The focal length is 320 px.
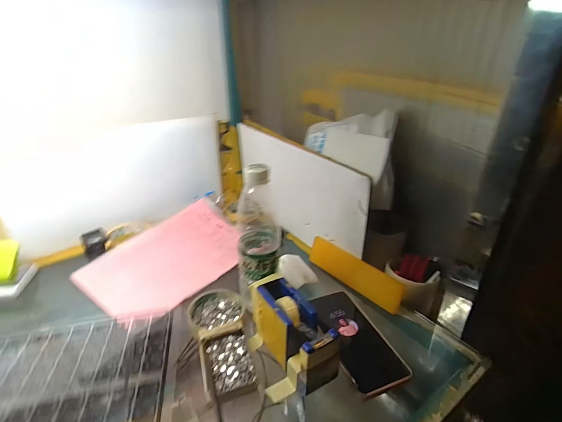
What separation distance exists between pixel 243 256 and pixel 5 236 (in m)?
0.50

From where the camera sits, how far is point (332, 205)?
0.56 m

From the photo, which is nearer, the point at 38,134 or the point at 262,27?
the point at 38,134

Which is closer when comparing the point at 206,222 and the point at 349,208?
the point at 349,208

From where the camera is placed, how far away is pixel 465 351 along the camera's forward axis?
430 millimetres

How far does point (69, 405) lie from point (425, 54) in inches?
26.66

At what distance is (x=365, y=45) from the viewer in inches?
24.10

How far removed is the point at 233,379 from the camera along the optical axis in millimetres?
380

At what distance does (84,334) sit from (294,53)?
0.75m

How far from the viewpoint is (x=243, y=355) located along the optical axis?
1.350 feet

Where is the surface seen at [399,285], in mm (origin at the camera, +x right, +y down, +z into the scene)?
(184, 116, 492)

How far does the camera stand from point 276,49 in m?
0.85

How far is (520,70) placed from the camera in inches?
13.81

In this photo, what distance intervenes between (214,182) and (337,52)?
439 millimetres

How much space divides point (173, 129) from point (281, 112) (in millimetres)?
313

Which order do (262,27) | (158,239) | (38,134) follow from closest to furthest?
(158,239)
(38,134)
(262,27)

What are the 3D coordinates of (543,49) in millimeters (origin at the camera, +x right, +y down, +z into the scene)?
(266, -163, 319)

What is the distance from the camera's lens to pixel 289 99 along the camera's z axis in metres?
0.88

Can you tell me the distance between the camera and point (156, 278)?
588 mm

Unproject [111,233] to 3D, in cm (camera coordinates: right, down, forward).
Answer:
(-38.2, 5.0, 71.0)

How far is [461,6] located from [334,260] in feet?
1.40

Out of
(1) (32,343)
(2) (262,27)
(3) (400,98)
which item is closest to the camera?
(1) (32,343)

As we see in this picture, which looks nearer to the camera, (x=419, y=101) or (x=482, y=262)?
(x=482, y=262)
